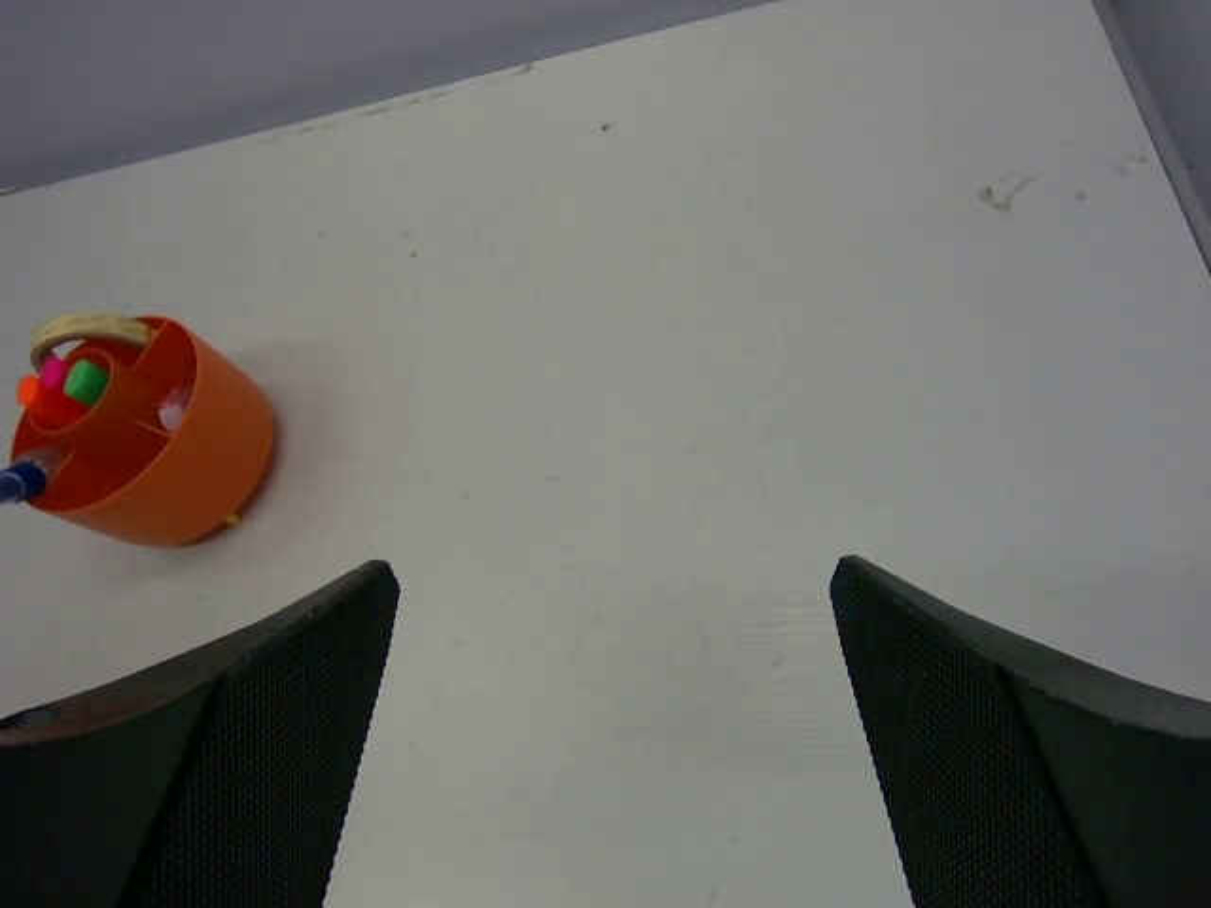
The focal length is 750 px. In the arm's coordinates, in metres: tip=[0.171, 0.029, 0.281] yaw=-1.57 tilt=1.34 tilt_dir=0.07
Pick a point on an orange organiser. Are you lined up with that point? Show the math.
Orange organiser: at (137, 481)
Spot straight below the gripper: (766, 719)
Gap right in the picture ≈ -0.358 m
Gap up in the picture ≈ 0.137 m
Picture right, in the arm's axes = (cos(yaw), sin(yaw)) = (cos(-1.57), sin(-1.57)) = (0.001, -1.000)
Picture up, in the arm's axes = (-sin(yaw), cos(yaw)) = (1.000, 0.001)
Move = gap right × picture right + gap up × picture up = -0.358 × (0.001, -1.000) + 0.137 × (1.000, 0.001) = (0.137, 0.358) m
New position = tip + move = (0.171, 0.029) + (0.137, 0.358) = (0.308, 0.387) m
Length of the move = √(0.137² + 0.358²) = 0.383 m
Lined up (within 0.02 m)? 0.383 ≥ 0.02, so no
